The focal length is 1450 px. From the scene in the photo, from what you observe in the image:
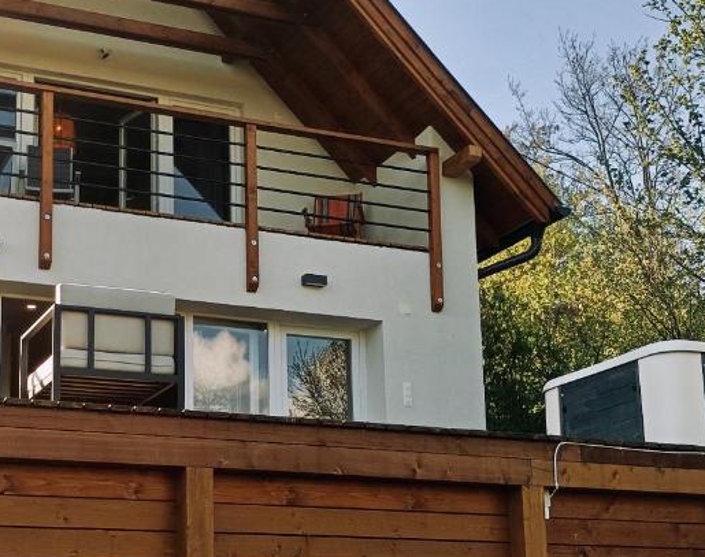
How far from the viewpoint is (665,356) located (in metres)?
9.72

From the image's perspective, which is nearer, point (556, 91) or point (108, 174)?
point (108, 174)

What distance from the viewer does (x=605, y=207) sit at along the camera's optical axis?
20.3m

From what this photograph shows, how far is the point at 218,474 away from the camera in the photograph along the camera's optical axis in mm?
7007

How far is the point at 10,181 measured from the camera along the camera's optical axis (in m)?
11.2

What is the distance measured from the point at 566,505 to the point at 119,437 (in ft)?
8.49

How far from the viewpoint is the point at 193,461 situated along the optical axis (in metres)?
6.86

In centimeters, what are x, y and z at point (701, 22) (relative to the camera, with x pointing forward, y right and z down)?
(1619, 385, -283)

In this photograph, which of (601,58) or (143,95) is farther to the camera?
(601,58)

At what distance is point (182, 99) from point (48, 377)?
499 centimetres

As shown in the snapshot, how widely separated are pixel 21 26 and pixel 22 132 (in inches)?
77.2

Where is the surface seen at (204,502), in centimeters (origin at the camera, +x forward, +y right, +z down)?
(684, -70, 106)

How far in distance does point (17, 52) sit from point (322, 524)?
598 cm

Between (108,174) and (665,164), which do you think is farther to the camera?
(665,164)

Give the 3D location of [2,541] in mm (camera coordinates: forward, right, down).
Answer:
(6469, -1573, 1181)

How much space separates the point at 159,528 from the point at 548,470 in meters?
2.20

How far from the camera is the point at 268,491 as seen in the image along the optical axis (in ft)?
23.5

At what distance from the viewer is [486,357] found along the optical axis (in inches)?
731

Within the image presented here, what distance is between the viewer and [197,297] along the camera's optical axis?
10.8 metres

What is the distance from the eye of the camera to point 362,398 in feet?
37.9

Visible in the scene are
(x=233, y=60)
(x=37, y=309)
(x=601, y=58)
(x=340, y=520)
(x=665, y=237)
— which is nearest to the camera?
(x=340, y=520)

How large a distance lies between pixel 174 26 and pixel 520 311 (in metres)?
8.19

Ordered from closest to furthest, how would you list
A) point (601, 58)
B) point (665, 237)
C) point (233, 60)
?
1. point (233, 60)
2. point (665, 237)
3. point (601, 58)
